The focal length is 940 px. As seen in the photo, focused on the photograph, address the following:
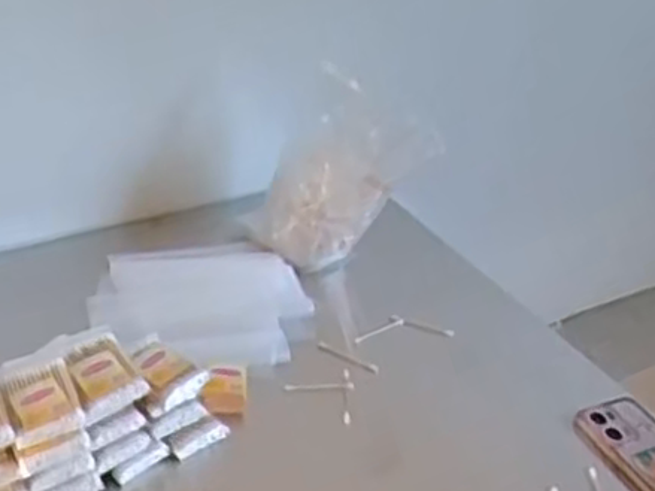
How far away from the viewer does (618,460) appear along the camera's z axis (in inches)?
35.24

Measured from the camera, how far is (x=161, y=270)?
1.007 m

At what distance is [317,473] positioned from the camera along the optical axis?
2.733 ft

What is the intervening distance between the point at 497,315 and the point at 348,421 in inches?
11.50

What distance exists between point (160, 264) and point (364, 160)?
0.249m

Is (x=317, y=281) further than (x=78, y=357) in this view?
Yes

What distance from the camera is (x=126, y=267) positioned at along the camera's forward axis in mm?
996

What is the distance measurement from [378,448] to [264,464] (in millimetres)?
105

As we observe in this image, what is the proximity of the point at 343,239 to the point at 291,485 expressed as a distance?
32.6 cm

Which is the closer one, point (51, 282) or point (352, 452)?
point (352, 452)

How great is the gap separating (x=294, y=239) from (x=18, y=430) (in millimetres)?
435

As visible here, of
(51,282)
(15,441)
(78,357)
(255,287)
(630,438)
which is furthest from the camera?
(51,282)

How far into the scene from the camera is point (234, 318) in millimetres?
963

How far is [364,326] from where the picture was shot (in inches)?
45.96

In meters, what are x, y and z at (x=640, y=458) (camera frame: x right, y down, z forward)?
(0.295, 0.201, 0.895)

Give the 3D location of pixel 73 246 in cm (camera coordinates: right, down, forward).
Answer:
(-30.9, 0.2, 113.4)

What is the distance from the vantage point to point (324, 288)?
1.136m

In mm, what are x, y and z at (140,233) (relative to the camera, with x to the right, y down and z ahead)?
(-224, -14, 1122)

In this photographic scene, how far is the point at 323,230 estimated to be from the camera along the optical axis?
3.450ft

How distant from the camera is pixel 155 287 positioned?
3.231ft

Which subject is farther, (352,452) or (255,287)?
(255,287)

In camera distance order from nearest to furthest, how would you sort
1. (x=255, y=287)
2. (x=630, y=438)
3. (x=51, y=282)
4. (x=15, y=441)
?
(x=15, y=441), (x=630, y=438), (x=255, y=287), (x=51, y=282)
